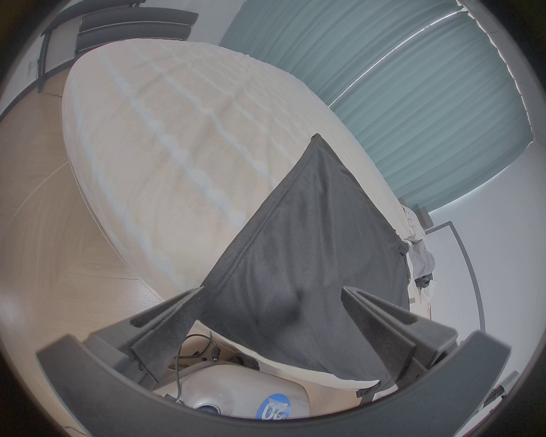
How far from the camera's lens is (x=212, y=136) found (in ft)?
0.520

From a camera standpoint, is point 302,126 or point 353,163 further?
point 353,163

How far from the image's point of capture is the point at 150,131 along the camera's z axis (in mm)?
112

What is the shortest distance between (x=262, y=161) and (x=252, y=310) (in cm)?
17.4

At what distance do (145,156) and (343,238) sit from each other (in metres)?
0.280

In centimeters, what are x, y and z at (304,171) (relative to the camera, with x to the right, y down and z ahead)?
(5.3, -7.8, 23.9)

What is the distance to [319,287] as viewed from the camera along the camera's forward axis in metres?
0.157

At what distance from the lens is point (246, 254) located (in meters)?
0.129

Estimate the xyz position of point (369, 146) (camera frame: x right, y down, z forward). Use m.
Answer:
(1.007, -0.750, 1.280)

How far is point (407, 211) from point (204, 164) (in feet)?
5.581

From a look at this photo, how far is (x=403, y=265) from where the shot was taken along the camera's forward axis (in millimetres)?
409

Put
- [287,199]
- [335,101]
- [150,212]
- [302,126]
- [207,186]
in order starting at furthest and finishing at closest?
[335,101] → [302,126] → [287,199] → [207,186] → [150,212]

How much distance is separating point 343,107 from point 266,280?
5.579 ft

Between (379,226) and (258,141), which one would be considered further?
(379,226)

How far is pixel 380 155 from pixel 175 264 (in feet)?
6.008

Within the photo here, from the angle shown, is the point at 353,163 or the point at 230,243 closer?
the point at 230,243

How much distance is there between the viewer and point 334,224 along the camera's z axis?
22.6 cm

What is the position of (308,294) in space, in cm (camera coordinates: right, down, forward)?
(3.8, 8.1, 14.5)

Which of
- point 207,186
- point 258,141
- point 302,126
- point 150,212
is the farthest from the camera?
point 302,126

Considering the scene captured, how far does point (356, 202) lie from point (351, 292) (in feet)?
0.960

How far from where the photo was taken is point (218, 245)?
12.0 cm

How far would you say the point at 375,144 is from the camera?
123.2 centimetres

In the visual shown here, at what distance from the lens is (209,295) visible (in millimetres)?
101
